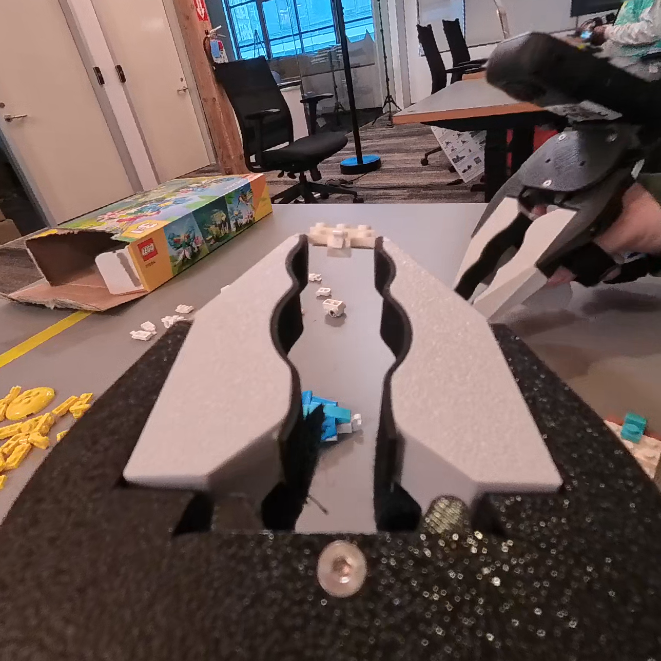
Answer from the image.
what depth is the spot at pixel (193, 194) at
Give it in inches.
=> From the viewpoint of this photo, the spot at pixel (193, 194) is 21.7 in away.
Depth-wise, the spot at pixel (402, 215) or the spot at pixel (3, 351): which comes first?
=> The spot at pixel (402, 215) and the spot at pixel (3, 351) differ in depth, and the closer of them is the spot at pixel (3, 351).
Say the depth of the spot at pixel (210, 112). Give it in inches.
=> The depth of the spot at pixel (210, 112) is 130.1 in.
